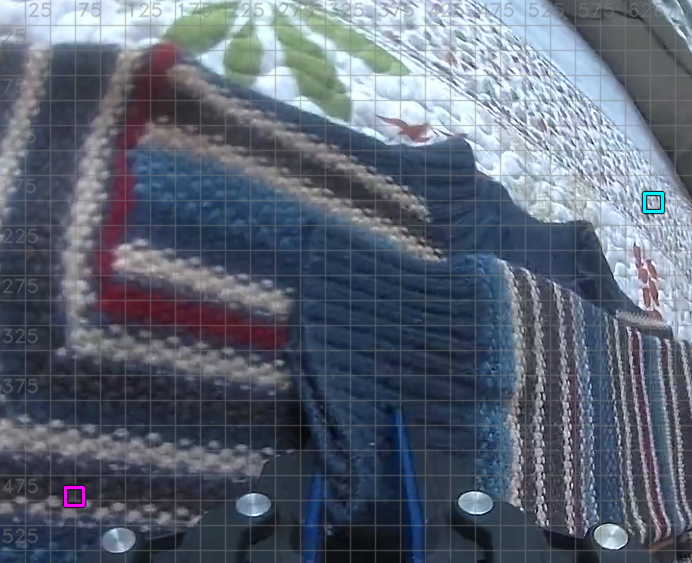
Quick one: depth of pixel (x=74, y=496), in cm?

7.6

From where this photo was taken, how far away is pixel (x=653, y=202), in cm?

43.4

